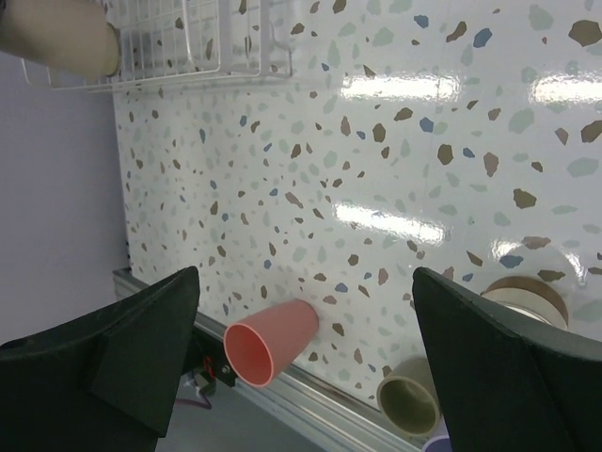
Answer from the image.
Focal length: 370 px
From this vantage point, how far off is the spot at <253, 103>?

Somewhere near 47.1 centimetres.

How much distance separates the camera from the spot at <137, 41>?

That's 58.8 centimetres.

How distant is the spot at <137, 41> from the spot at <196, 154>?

Approximately 21.6 centimetres.

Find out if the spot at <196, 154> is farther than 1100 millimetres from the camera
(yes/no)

No

